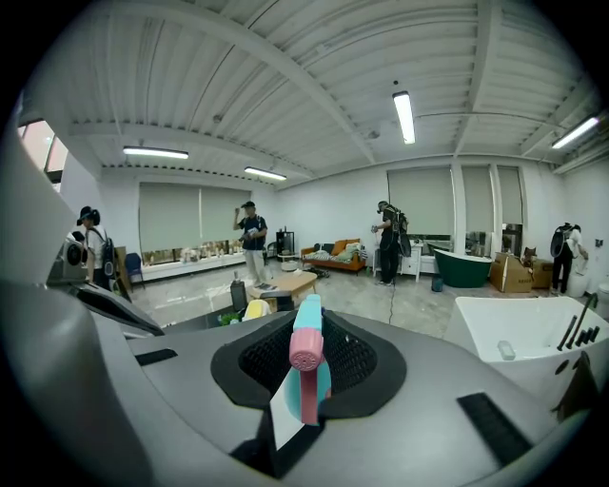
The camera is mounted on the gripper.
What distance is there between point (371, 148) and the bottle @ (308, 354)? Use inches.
That's roughly 143.5 inches.
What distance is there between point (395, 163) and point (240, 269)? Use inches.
That's roughly 198.0 inches.
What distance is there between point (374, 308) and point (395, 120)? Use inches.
That's roughly 115.5 inches.
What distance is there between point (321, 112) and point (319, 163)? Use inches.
That's roughly 74.0 inches.
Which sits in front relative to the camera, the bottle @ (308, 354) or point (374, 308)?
That would be the bottle @ (308, 354).
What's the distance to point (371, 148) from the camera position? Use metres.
Somewhere near 2.696 metres.
